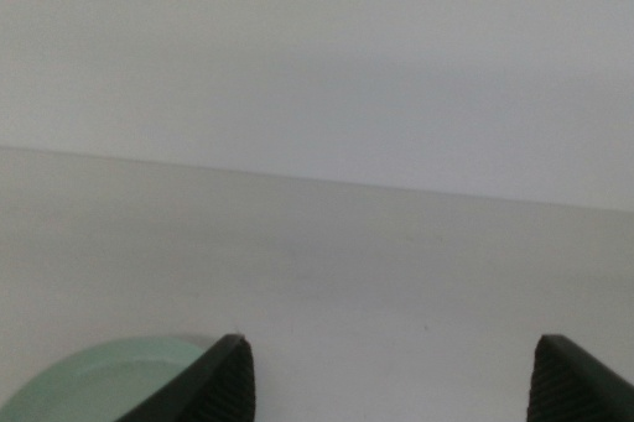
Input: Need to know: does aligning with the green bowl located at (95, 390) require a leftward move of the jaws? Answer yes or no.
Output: Yes
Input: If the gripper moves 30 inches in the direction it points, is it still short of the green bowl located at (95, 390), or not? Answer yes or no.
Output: No
